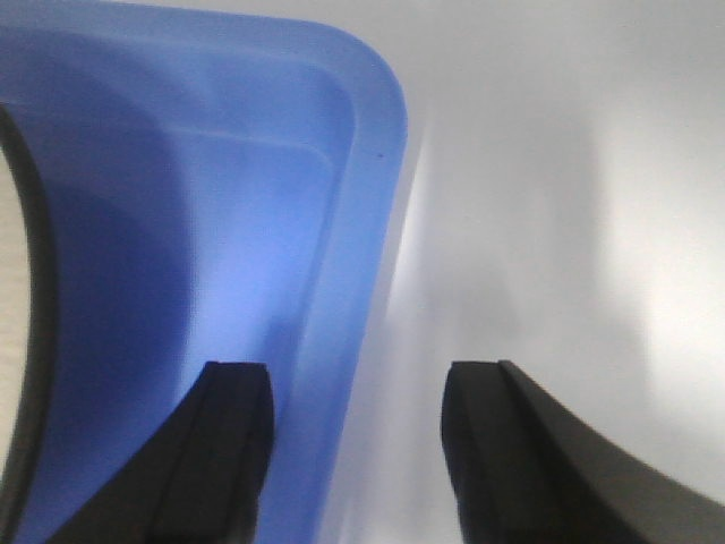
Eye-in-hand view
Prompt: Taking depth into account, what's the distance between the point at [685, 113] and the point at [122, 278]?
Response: around 20.3 centimetres

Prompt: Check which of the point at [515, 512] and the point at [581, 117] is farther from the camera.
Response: the point at [581, 117]

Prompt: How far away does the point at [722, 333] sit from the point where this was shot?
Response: around 17.4 centimetres

